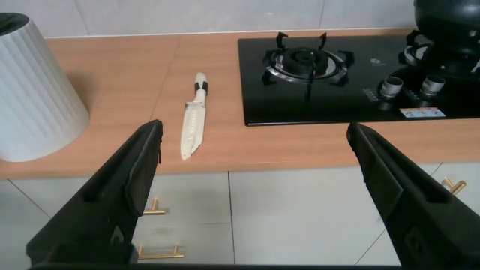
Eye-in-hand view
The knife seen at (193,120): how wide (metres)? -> Approx. 0.042 metres.
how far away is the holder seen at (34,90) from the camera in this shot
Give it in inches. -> Approx. 14.3 inches.
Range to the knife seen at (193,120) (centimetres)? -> Approx. 47.1 centimetres.
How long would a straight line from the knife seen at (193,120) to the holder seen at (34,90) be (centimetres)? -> Approx. 24.7 centimetres.
